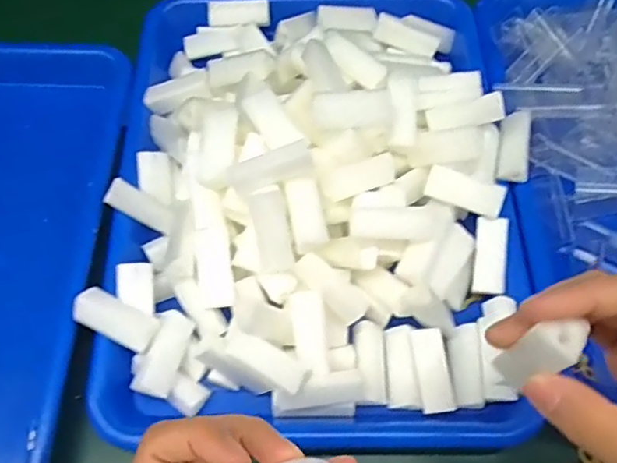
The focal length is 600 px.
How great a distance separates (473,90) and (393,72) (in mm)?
53

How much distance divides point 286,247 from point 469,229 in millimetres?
115

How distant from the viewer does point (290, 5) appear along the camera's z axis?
1.504 feet

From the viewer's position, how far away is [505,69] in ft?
1.389

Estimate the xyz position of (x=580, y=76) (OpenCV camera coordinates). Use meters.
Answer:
(0.182, -0.104, 0.403)

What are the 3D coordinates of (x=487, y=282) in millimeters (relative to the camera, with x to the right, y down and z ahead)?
(106, 30, 356)

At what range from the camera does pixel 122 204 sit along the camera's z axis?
36.2cm

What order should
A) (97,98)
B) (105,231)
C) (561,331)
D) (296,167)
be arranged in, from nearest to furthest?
(561,331) < (296,167) < (105,231) < (97,98)

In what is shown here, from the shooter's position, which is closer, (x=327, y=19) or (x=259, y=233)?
(x=259, y=233)

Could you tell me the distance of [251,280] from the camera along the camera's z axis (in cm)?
34.0

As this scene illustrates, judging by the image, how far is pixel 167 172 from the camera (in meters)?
0.387

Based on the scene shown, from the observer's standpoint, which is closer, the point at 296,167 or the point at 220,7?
the point at 296,167

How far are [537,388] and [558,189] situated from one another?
204 mm

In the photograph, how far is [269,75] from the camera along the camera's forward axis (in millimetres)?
395

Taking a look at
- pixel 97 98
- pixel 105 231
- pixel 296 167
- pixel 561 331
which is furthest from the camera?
pixel 97 98

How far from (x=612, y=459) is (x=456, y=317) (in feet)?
0.502

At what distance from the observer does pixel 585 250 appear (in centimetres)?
38.2

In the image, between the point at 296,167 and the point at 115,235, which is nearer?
the point at 296,167

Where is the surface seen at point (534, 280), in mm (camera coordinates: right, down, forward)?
(132, 29, 353)

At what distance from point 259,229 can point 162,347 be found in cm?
8.6

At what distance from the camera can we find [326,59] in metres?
0.361

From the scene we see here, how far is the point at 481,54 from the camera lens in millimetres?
435

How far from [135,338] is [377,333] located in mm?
139
